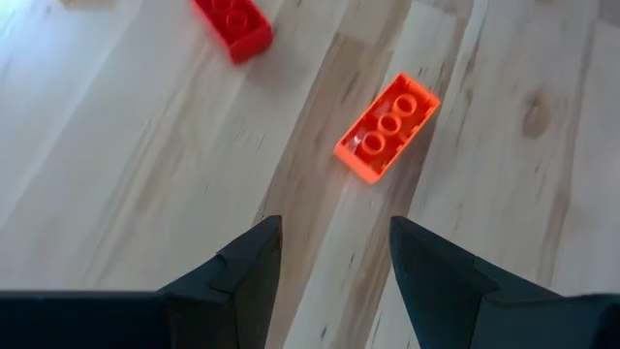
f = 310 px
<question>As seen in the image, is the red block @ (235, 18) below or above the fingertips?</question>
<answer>The red block @ (235, 18) appears above the fingertips in the image.</answer>
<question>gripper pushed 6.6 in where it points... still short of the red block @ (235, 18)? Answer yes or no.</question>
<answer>no</answer>
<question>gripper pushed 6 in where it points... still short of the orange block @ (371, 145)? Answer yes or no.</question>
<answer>no</answer>
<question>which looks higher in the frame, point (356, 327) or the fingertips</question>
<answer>In the frame, the fingertips appear higher than point (356, 327).</answer>
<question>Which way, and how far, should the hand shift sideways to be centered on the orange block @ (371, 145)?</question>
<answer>That's 24 mm to the right.</answer>
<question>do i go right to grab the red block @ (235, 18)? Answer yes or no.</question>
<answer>no</answer>
